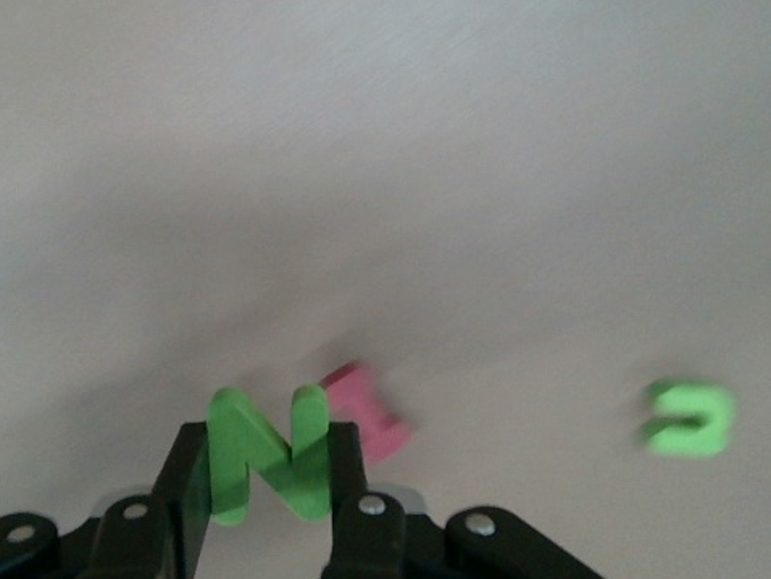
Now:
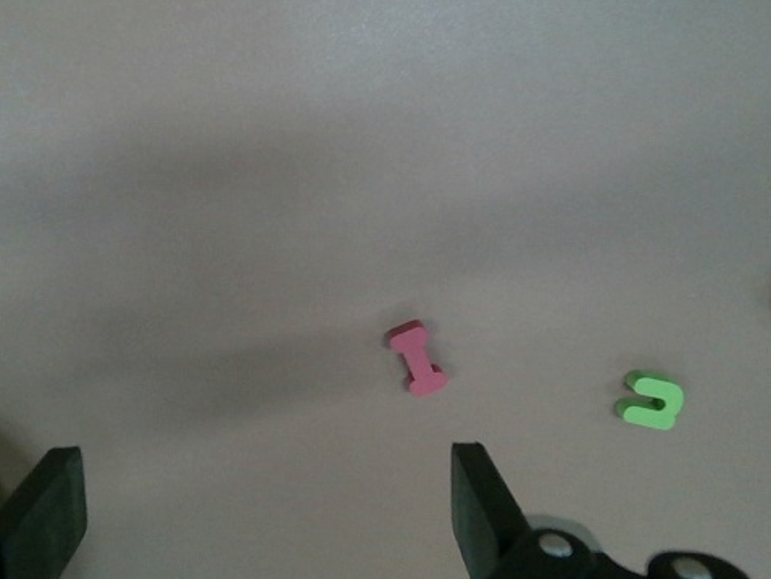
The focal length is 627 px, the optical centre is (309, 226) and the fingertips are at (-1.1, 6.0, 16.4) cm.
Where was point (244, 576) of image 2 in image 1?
out of view
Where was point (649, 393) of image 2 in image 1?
[682, 408]
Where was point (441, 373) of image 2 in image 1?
[402, 424]
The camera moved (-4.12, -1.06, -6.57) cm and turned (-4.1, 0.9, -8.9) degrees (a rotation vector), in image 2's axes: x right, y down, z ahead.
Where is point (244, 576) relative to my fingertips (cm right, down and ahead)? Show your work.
In image 1: out of view, so can't triangulate
Depth ≈ 31.4 cm
Right of the camera ≈ -3.3 cm
Down from the camera ≈ 17.7 cm
Offset = (right, down, depth) − fingertips = (-3.3, 17.7, 31.4) − (-1.1, 6.0, 16.4) = (-2.2, 11.7, 15.0) cm
Between the fingers? no
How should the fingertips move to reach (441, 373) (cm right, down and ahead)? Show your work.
In image 1: (402, 424)
Lens distortion: small
Without the rotation = (402, 424) rotated by (4.1, -0.9, 8.9) degrees = (363, 386)
Parallax in x = 363 − 441 = -78 px
Pixels from centre = 363 − 309 = 54 px
Depth = (focal length × move right − pixels from centre × move ahead) / parallax = (627 × (-4.12) − 54 × (-6.57)) / (-78) = (-2583.24 − (-354.78)) / (-78) = -2228.46 / (-78) = 28.6 cm
Right of the camera = (x − centre x) × depth / focal length = (441 − 309) × 28.6 / 627 = 6.0 cm
Down from the camera = (y − centre y) × depth / focal length = (373 − 226) × 28.6 / 627 = 6.7 cm
Offset = (right, down, depth) − fingertips = (6.0, 6.7, 28.6) − (-1.1, 6.0, 16.4) = (7.1, 0.7, 12.2) cm
Between the fingers? no
